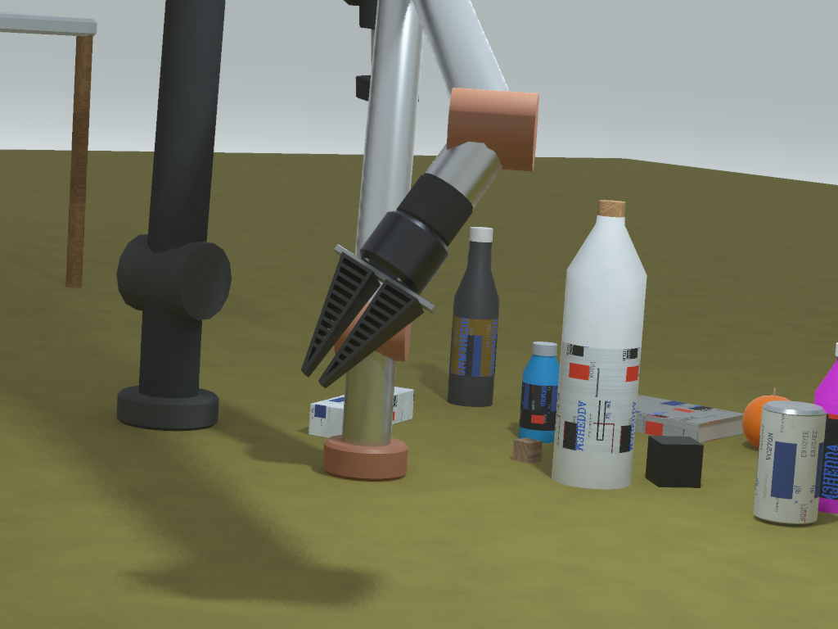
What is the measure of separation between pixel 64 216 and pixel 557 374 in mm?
2592

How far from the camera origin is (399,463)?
2.394 meters

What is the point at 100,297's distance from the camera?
3712 millimetres

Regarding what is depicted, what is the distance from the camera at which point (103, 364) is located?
9.942ft

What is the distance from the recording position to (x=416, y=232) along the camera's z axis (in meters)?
1.921

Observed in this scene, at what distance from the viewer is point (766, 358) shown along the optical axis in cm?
350.3

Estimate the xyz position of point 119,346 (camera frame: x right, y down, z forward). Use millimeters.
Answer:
(-431, 47, 3198)

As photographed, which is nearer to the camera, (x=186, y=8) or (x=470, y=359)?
(x=186, y=8)

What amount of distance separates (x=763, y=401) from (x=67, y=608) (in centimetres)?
113.7

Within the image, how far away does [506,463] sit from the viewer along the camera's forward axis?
99.39 inches

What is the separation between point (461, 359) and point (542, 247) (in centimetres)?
218.0

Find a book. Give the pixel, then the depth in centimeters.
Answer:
(685,419), 274.8 centimeters

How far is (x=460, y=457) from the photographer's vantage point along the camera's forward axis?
100.20 inches

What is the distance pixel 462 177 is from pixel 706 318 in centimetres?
207.9

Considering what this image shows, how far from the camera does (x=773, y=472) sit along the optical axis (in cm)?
228.6

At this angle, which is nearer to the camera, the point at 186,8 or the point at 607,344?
the point at 607,344

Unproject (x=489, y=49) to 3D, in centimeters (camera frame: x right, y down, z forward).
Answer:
(6.7, -25.0, 209.0)

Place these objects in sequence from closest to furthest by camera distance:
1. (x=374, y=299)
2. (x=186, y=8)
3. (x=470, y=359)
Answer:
(x=374, y=299)
(x=186, y=8)
(x=470, y=359)
